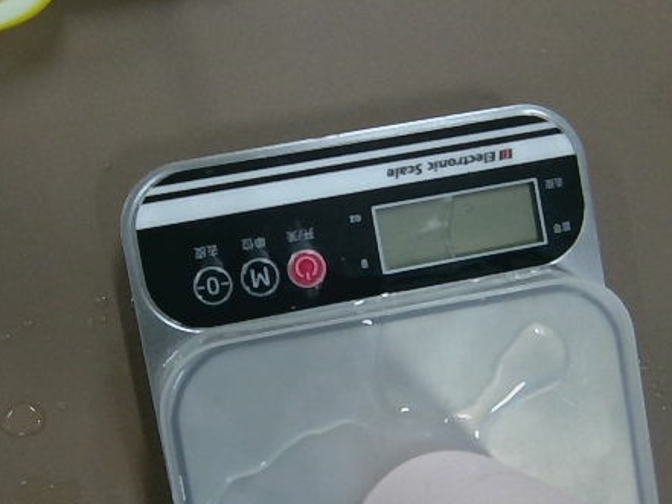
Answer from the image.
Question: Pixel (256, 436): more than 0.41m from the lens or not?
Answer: no

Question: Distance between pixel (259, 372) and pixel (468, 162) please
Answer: approx. 0.092m

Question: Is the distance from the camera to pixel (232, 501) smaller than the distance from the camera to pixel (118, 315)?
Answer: yes

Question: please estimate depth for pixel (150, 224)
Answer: approx. 0.210m

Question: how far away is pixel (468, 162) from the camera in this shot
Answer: approx. 0.225m

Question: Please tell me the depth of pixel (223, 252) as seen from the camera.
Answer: approx. 0.213m

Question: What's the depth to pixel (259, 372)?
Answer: approx. 0.200m

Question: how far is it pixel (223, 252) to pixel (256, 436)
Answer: approx. 0.055m

